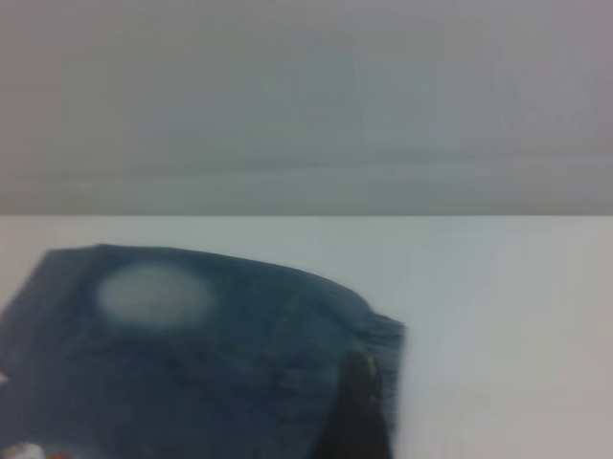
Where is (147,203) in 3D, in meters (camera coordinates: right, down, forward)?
(-0.247, -0.051, 0.939)

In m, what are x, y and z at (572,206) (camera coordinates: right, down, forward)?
(0.389, -0.042, 0.843)

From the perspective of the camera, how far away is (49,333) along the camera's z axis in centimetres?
69.2

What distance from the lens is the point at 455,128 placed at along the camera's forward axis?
0.80 metres

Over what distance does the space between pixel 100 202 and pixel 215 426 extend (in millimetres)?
520

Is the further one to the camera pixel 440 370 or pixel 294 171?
pixel 294 171

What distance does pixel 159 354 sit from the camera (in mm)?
639

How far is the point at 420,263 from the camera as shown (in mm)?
720

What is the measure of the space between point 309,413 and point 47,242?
48.2 cm

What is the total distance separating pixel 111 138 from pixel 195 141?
128 millimetres

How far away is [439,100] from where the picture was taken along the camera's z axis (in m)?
0.77

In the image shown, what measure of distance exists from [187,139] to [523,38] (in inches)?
18.43

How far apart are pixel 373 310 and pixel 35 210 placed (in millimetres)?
629

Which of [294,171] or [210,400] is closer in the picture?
[210,400]

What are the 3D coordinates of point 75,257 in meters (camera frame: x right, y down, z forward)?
(-0.303, 0.031, 0.789)

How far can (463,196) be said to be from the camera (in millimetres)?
857

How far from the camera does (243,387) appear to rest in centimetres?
59.3

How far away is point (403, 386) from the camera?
0.59 metres

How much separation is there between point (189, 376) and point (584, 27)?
593 mm

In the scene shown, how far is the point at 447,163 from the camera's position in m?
0.83
